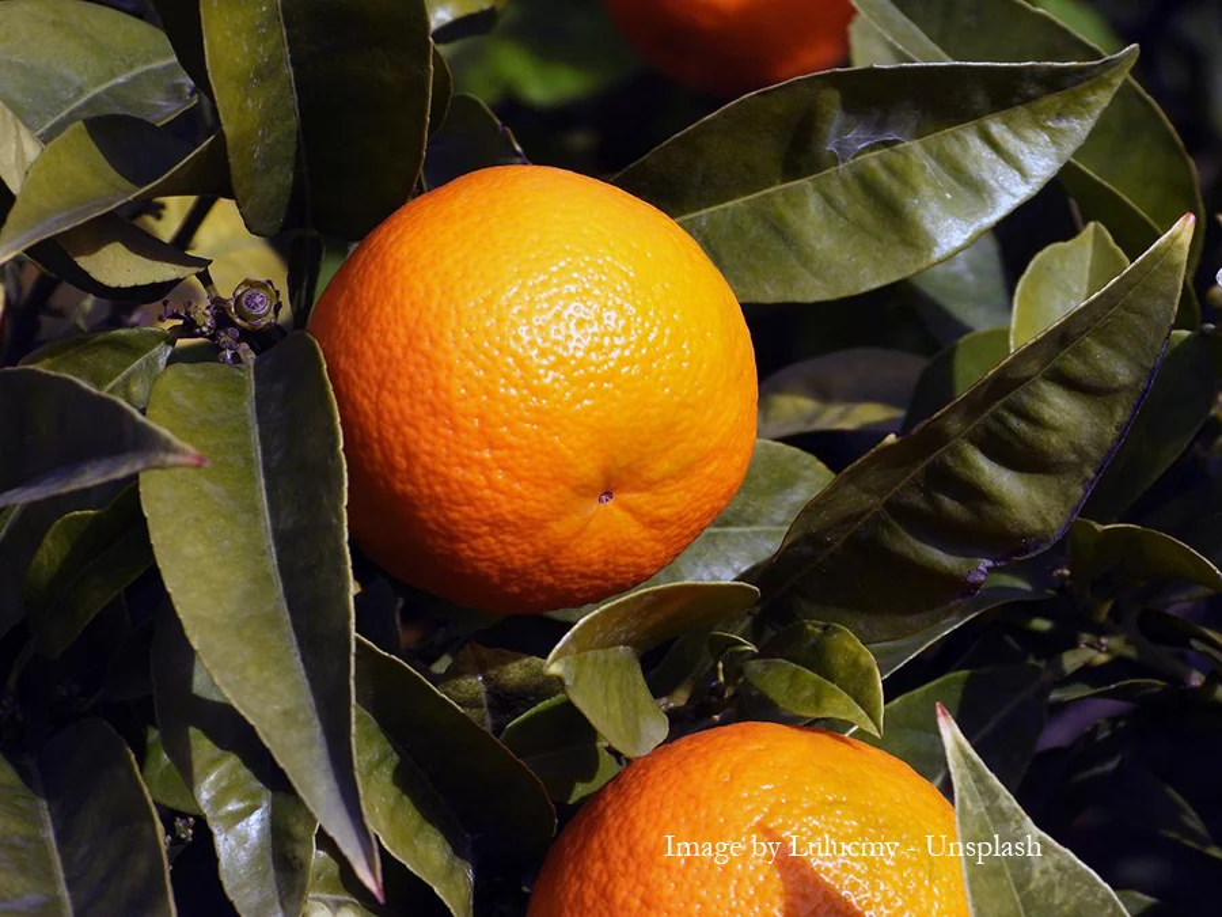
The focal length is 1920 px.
Q1. How far from the camera would you say the orange at (534, 390) is?
A1. 30.9 cm

Q2. How far from the camera would you say the cluster of buds at (231, 319) is?
A2. 35.0 cm

Q3. How far from the camera would you say the dark green leaf at (266, 565) is?
A3. 29.8 cm

Q4. How far from the camera would you say the surface at (697, 332) is?
A4. 32.1 cm

Q5. How far from the camera would you say the surface at (249, 182) is?
A5. 34.2 cm

Q6. How far from the camera would you say the surface at (790, 247) is?
A6. 37.4 cm

Q7. how far apart the cluster of buds at (231, 319) and the orange at (534, 390)
A7. 7.2 cm

